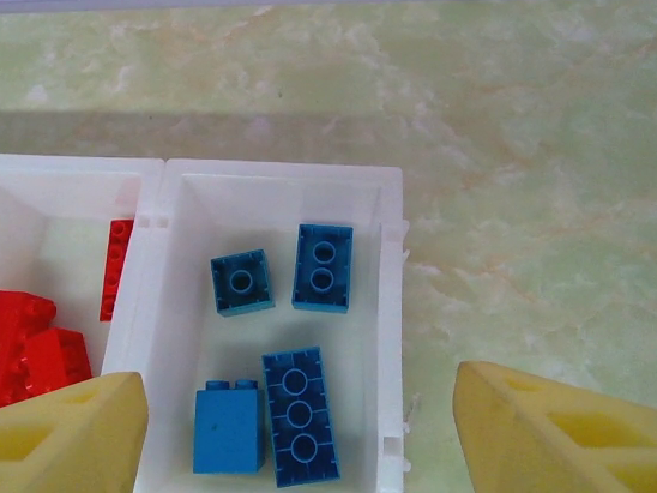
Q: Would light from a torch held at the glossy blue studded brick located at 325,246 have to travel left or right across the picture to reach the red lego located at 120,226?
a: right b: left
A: b
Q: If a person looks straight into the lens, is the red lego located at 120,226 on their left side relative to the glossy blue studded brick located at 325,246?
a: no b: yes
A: a
